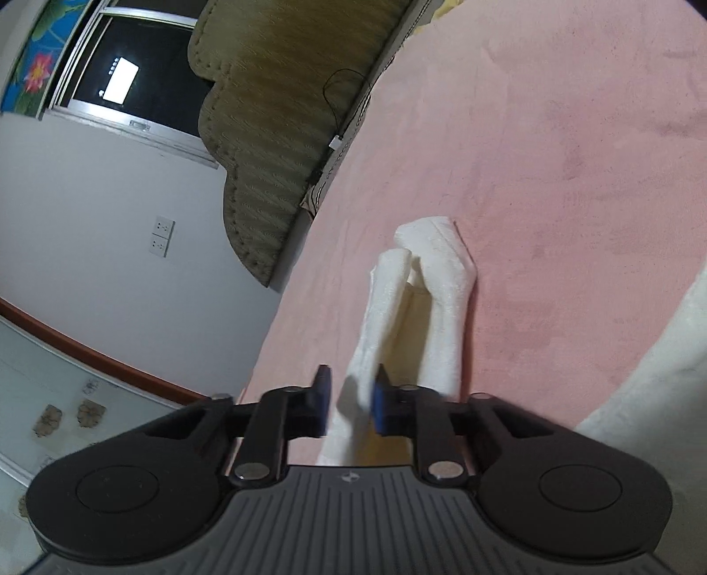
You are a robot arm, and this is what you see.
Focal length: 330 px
depth at the point at <609, 317>: 9.4 cm
nearer to lens (the point at <578, 468> / the point at <588, 359>): The point at <578, 468>
the point at <196, 250> observed depth: 127.8 cm
the point at <120, 315> → the point at <285, 224> length: 93.2 cm
the point at <120, 315> or the point at <432, 138> in front: The point at <432, 138>
sensor-to-point at <285, 224> distance: 125.1 cm
